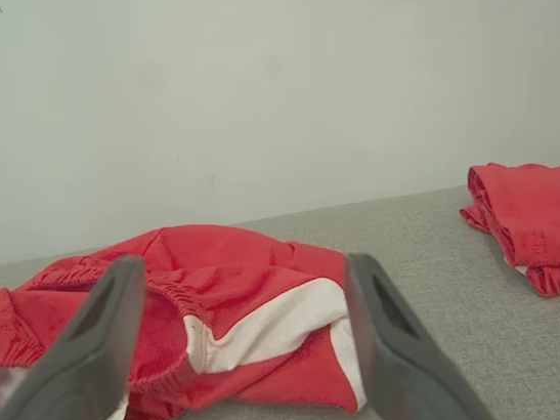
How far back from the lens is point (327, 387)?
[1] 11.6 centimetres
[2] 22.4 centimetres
2
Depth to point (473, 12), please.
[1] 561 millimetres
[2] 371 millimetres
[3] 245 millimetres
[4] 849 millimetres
1
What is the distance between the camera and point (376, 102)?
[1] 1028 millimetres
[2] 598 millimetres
2
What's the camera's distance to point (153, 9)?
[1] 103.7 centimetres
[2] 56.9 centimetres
2
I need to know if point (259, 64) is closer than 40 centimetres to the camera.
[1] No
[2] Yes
1
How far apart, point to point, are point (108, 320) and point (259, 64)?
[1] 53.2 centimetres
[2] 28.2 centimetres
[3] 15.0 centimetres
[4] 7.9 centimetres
1
